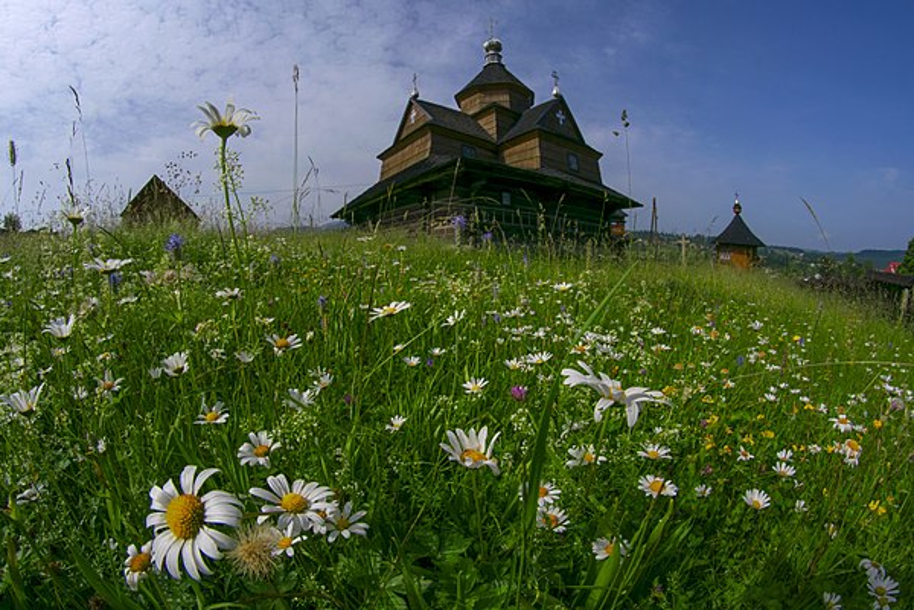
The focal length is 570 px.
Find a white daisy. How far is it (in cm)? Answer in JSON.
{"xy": [191, 523], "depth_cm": 25.0}
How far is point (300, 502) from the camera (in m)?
0.26
